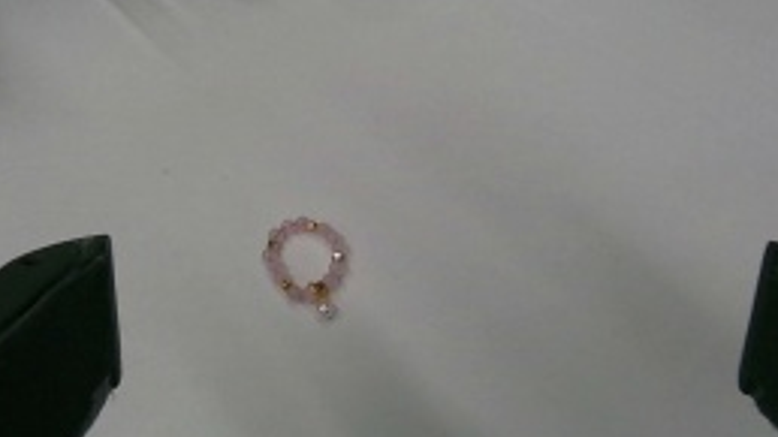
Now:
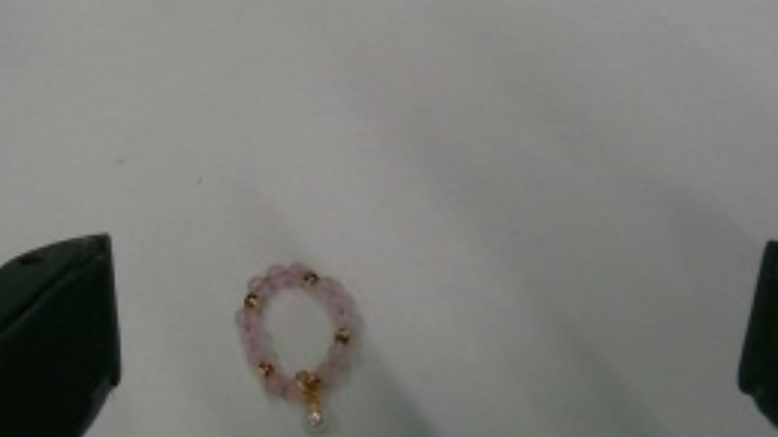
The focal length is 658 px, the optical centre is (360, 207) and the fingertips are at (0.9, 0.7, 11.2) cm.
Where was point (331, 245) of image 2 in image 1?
[325, 204]
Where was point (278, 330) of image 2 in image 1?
[292, 261]
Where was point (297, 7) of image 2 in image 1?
[286, 60]
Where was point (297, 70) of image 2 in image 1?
[291, 100]
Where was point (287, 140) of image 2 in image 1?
[289, 142]
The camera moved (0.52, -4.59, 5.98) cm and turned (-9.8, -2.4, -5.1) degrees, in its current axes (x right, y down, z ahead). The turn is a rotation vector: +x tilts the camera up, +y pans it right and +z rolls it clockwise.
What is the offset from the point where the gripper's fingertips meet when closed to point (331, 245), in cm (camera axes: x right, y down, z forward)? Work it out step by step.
In image 1: (325, 204)
Lens distortion: small
Without the rotation = (325, 204) rotated by (9.8, 2.4, 5.1) degrees = (358, 89)
Shift in y = 89 − 245 = -156 px
Pixels from centre = 89 − 207 = -118 px
Depth = (focal length × move down − pixels from centre × move ahead) ÷ shift = (658 × (-4.59) − (-118) × 5.98) ÷ (-156) = (-3020.22 − (-705.64)) ÷ (-156) = -2314.58 ÷ (-156) = 14.8 cm
Right of the camera = (x − centre x) × depth ÷ focal length = (331 − 360) × 14.8 ÷ 658 = -0.7 cm
Down from the camera = (y − centre y) × depth ÷ focal length = (245 − 207) × 14.8 ÷ 658 = 0.9 cm
From the fingertips = (right, down, depth) − fingertips = (-0.7, 0.9, 14.8) − (0.9, 0.7, 11.2) = (-1.6, 0.2, 3.6) cm
Is that point where the fingertips would close? no
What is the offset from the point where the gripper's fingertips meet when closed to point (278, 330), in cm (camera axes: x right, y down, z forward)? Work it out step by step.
In image 1: (292, 261)
Lens distortion: small
Without the rotation = (292, 261) rotated by (9.8, 2.4, 5.1) degrees = (320, 143)
Shift in y = 143 − 330 = -187 px
Pixels from centre = 143 − 207 = -64 px
Depth = (focal length × move down − pixels from centre × move ahead) ÷ shift = (658 × (-4.59) − (-64) × 5.98) ÷ (-187) = (-3020.22 − (-382.72)) ÷ (-187) = -2637.5 ÷ (-187) = 14.1 cm
Right of the camera = (x − centre x) × depth ÷ focal length = (278 − 360) × 14.1 ÷ 658 = -1.8 cm
Down from the camera = (y − centre y) × depth ÷ focal length = (330 − 207) × 14.1 ÷ 658 = 2.6 cm
From the fingertips = (right, down, depth) − fingertips = (-1.8, 2.6, 14.1) − (0.9, 0.7, 11.2) = (-2.7, 1.9, 2.9) cm
Is that point where the fingertips would close? no
